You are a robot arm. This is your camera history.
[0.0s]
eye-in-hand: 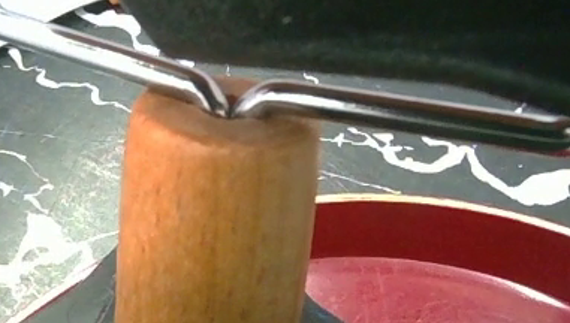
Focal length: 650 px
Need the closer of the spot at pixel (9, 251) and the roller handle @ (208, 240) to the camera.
The roller handle @ (208, 240)
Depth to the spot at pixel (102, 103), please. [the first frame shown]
240 mm
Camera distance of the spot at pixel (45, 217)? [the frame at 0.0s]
215 mm
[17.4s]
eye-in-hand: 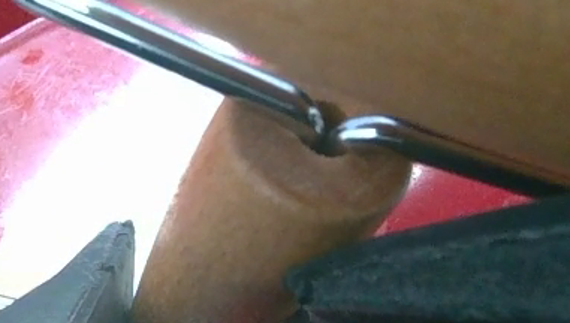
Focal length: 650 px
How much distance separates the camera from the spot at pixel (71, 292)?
101 mm
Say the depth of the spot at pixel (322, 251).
73 mm
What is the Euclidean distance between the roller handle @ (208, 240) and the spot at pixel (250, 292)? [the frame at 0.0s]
8 mm
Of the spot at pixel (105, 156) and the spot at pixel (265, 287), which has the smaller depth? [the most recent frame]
The spot at pixel (265, 287)
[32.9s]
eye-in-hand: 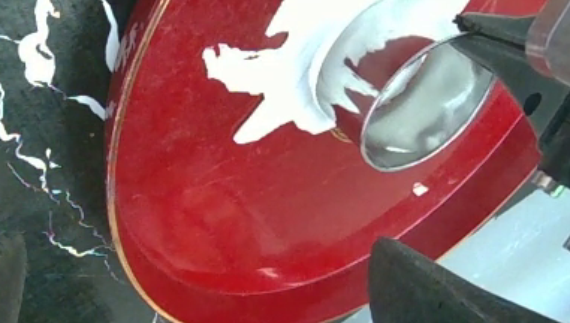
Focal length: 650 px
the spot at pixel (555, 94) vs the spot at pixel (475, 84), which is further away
The spot at pixel (475, 84)
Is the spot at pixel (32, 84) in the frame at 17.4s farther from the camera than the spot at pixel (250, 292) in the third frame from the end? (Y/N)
Y
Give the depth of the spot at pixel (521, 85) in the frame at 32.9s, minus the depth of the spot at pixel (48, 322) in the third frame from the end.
133 mm
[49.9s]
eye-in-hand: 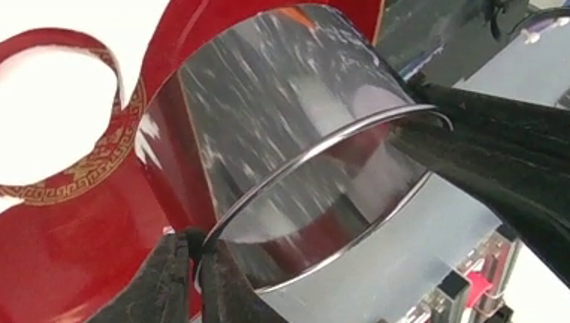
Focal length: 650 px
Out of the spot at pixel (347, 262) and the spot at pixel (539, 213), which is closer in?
The spot at pixel (539, 213)
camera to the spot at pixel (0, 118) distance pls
217 mm
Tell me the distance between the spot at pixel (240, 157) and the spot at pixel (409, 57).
297 mm
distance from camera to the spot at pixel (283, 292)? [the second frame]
86 mm
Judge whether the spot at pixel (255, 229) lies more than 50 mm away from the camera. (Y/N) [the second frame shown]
Y
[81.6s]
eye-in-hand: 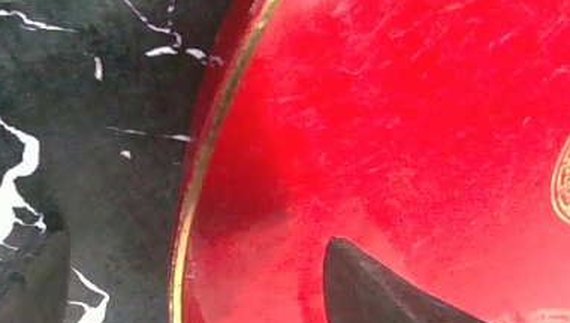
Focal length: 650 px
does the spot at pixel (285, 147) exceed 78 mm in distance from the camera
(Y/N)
Y
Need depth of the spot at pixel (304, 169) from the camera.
153 mm
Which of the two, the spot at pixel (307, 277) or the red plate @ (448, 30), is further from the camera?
The spot at pixel (307, 277)
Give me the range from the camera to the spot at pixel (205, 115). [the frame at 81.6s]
123 mm
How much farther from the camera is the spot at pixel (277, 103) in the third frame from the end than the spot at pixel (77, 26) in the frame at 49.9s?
69 mm
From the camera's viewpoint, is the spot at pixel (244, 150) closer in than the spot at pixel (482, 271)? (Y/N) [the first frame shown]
Y
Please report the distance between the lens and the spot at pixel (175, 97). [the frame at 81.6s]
133 mm
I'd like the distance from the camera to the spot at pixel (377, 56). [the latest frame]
141 mm
